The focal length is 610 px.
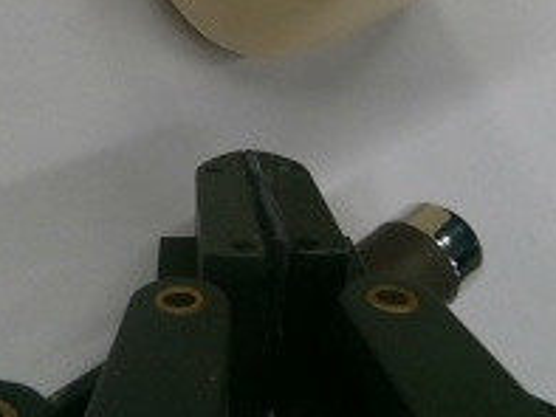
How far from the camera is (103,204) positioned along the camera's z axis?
111 millimetres

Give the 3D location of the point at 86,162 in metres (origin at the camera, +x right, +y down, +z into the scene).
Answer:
(-0.036, -0.009, 0.111)

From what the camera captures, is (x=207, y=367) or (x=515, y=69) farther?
(x=515, y=69)

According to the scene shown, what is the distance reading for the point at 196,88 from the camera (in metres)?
0.128

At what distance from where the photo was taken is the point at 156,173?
0.118 m

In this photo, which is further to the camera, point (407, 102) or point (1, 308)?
point (407, 102)

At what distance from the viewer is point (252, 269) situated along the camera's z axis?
0.254ft

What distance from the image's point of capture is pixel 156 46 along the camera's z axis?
0.416 feet

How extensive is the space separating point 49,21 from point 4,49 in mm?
12

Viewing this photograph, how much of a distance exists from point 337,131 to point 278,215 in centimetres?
6.1

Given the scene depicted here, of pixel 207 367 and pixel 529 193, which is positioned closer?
pixel 207 367

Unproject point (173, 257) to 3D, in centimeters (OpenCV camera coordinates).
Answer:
(-1.5, 0.7, 8.8)

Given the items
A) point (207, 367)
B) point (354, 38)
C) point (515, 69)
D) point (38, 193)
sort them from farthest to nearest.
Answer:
point (515, 69) > point (354, 38) > point (38, 193) > point (207, 367)

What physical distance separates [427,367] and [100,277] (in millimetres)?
62

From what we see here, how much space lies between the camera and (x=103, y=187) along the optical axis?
0.366 feet

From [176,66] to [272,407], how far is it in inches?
2.97

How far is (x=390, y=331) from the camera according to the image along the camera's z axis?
0.227 ft

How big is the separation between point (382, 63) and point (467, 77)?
0.087 ft

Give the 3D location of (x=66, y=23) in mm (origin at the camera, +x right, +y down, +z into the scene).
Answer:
(-43, -38, 119)

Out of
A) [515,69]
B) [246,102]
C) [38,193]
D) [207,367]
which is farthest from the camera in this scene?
[515,69]

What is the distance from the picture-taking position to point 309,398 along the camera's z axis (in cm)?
8.2

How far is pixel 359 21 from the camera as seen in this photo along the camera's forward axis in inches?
5.02

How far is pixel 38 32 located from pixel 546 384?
0.132 m
